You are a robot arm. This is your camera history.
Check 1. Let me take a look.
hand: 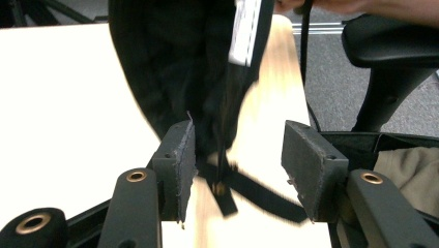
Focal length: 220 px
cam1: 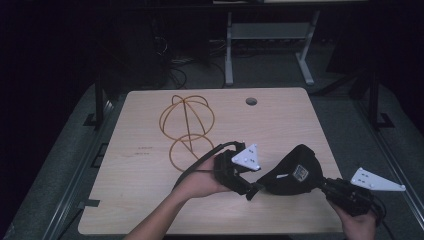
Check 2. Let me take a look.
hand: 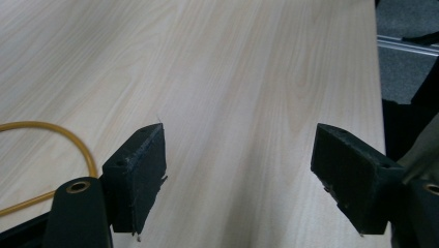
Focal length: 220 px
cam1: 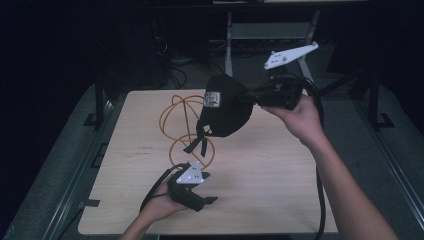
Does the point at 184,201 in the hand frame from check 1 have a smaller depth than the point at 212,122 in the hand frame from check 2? Yes
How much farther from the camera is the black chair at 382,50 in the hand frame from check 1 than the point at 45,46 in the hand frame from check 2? 4.5 centimeters
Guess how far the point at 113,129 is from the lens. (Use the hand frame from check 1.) About 29.3 centimeters
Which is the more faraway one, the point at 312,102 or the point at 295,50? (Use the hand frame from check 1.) The point at 312,102
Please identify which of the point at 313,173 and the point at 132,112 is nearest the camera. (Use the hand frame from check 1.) The point at 313,173
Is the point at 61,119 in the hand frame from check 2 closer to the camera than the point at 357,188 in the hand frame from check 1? No
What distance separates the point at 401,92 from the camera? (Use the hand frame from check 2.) About 99.1 centimeters
